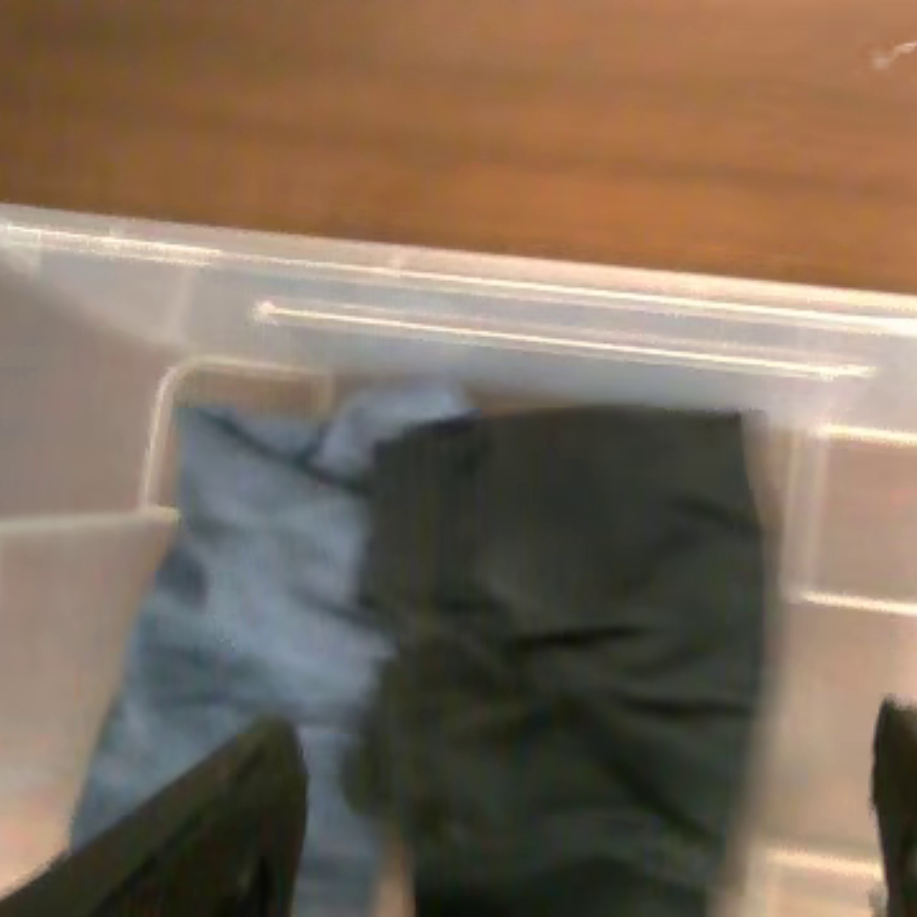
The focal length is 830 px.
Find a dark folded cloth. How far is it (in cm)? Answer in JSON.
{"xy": [564, 635], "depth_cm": 30.1}
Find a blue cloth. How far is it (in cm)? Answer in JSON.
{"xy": [233, 635], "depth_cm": 30.1}
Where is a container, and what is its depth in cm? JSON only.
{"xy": [589, 301], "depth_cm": 22.1}
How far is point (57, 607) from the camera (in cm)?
30.4
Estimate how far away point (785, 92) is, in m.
0.362
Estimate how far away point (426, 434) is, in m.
0.302
